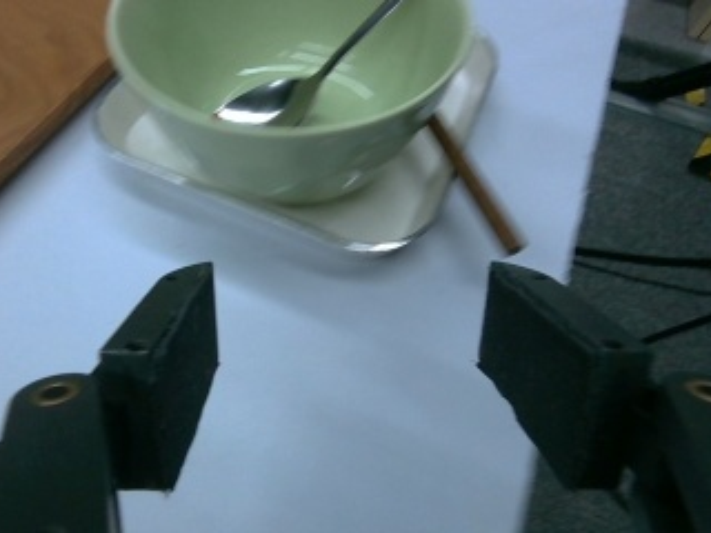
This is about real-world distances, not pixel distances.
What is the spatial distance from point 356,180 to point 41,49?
0.19 m

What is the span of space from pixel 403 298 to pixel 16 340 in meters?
0.14

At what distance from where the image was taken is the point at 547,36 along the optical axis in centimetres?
27.6

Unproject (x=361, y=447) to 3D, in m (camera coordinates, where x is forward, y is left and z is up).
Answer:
(0.157, -0.001, -0.059)

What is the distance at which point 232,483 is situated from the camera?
0.482 ft

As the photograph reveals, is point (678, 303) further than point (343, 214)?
Yes

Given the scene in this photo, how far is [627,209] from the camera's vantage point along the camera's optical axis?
3.388ft

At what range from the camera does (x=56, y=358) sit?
0.16 meters

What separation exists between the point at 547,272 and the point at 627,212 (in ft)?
3.16

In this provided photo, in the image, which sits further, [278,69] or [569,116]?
[569,116]

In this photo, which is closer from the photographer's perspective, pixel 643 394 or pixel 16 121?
pixel 643 394

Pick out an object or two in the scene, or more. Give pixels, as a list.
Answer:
- bowl (285, 69)

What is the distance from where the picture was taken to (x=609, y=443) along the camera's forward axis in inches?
2.89

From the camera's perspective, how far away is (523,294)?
3.51 inches

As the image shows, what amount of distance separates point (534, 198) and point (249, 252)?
12.5cm

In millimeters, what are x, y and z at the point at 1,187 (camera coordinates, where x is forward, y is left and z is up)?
(189, 149, 33)

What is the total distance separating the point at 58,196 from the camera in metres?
0.19

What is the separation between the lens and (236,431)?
15.4 cm
